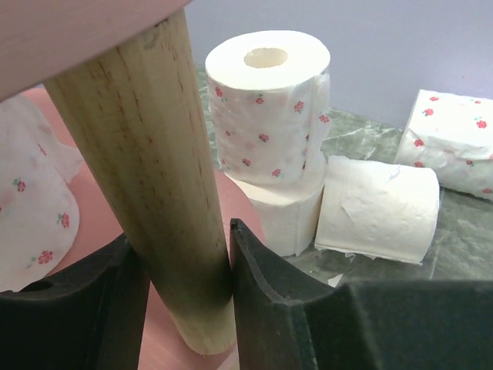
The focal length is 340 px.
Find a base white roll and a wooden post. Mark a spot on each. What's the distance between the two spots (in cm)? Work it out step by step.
Base white roll: at (378, 219), depth ≈ 31.6 cm
Wooden post: at (126, 99), depth ≈ 6.2 cm
Difference in the image plane ≈ 18.7 cm
Depth difference = 31.6 − 6.2 = 25.4 cm
Straight-line distance = √(difference in the image plane² + depth difference²) = √(18.7² + 25.4²) = 31.5 cm
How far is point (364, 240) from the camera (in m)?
0.33
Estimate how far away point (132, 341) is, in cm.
10.1
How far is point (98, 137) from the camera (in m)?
0.07
